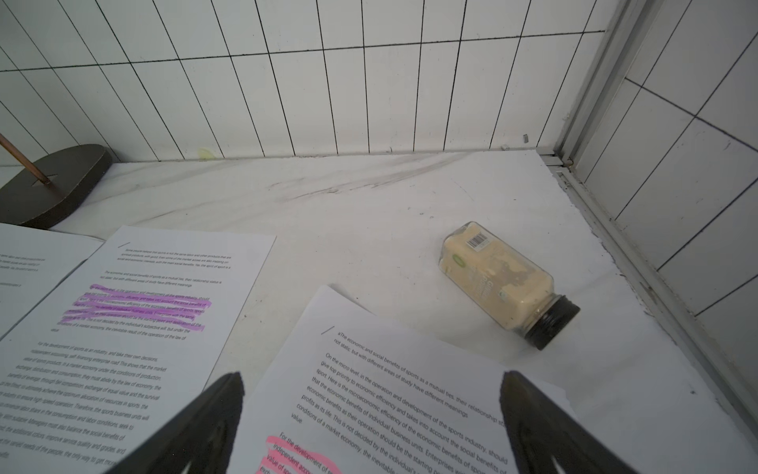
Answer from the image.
Operator check: the spice jar left or right of TCP?

Right for the spice jar.

How far ahead of the fingertips is the spice jar, measured along the gripper's pointing direction?

10.8cm from the fingertips.

